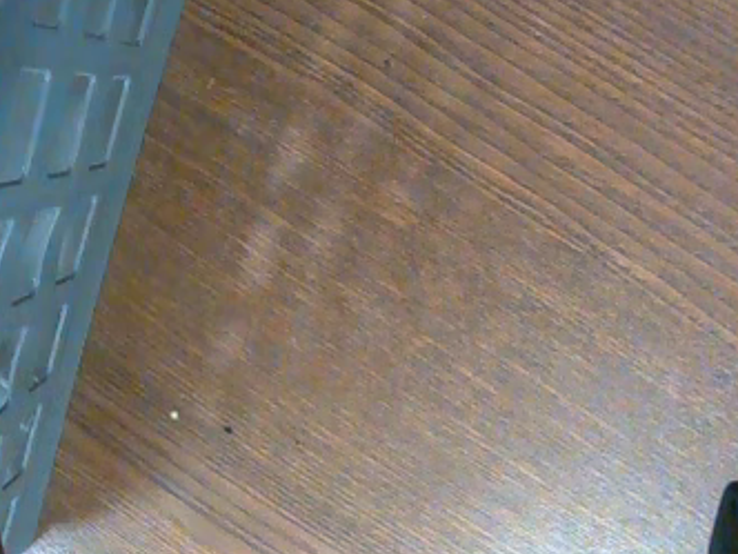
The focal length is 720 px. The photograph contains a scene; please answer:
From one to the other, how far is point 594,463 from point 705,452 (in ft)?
0.117

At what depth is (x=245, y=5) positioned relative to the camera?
0.771 ft

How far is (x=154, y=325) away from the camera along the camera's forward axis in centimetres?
26.4

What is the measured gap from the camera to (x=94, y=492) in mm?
283

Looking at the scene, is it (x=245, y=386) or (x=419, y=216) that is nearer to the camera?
(x=419, y=216)

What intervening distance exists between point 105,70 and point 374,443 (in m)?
0.151

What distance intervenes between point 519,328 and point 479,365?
19mm

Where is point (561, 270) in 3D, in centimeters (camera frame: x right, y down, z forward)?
(6.2, -0.2, 23.5)

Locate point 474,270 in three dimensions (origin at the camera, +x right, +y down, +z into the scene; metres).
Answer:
(0.035, -0.002, 0.239)

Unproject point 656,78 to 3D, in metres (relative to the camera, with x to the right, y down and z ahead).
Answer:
(0.087, -0.060, 0.218)

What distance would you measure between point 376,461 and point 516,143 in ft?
0.396

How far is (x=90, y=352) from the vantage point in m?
0.271

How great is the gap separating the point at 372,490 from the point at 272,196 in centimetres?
11.1

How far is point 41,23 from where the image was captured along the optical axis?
5.81 inches

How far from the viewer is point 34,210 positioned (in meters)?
0.177

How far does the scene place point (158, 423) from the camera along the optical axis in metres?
0.272

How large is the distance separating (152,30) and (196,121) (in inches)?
1.52

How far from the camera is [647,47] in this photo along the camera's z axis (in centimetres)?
21.7

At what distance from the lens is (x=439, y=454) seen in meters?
0.255
